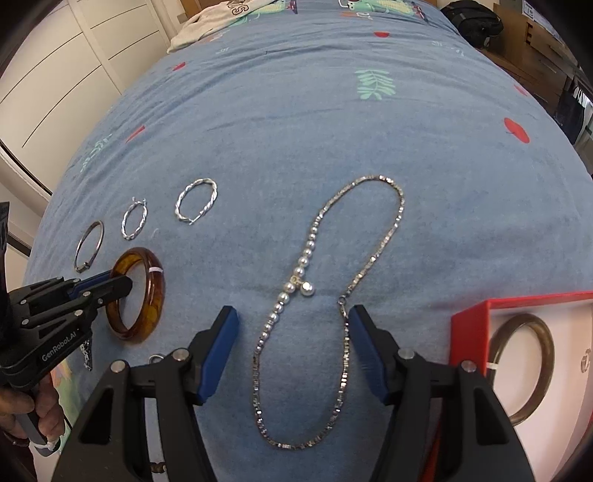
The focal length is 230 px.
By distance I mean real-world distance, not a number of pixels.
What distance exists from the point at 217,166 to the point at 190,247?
75 mm

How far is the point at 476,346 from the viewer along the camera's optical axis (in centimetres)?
6.9

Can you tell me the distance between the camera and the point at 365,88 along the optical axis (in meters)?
0.201

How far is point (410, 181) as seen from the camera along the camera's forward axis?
0.455 ft

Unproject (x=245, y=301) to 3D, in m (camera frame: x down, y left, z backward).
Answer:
(0.029, 0.027, -0.124)

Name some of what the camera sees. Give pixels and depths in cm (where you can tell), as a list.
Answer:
- red box (471, 315): 8.0 cm
- dark bangle (545, 345)

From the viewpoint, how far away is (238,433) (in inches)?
3.68

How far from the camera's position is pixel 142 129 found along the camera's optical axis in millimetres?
261

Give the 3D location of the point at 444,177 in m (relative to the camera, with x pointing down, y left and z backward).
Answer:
(-0.054, -0.113, -0.136)

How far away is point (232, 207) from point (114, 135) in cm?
40.2

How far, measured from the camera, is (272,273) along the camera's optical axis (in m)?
0.128

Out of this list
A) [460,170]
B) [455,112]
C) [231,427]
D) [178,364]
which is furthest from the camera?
[455,112]

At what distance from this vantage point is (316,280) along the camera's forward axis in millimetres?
122

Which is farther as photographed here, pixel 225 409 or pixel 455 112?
pixel 455 112

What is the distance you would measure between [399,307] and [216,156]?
184 mm

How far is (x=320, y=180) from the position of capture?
0.150 m

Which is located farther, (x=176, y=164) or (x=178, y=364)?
(x=176, y=164)

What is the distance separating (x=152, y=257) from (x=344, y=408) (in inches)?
6.27
